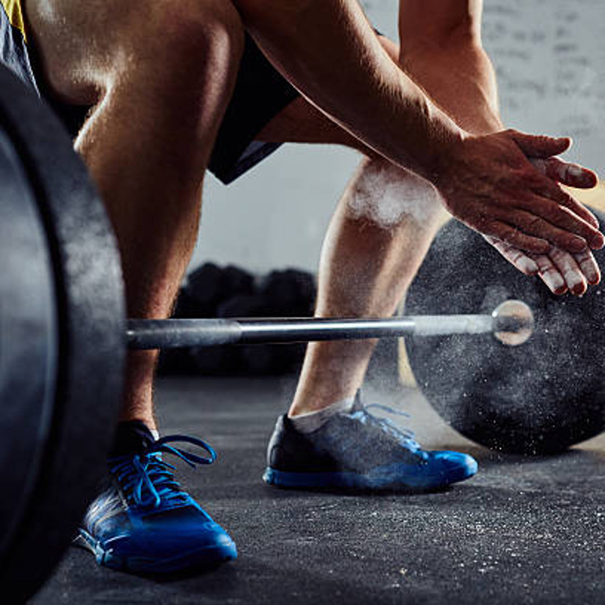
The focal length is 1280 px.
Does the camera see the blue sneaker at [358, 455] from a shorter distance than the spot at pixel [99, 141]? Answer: No.
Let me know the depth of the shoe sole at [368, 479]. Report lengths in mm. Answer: 1679 mm.
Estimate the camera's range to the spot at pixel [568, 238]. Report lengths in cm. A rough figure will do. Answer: 157 cm.
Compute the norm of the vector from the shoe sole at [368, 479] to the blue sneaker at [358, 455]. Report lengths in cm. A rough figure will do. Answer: 4 cm.
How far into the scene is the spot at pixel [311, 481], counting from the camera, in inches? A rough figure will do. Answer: 67 in.
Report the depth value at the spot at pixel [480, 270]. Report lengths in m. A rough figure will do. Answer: 1.89 m.
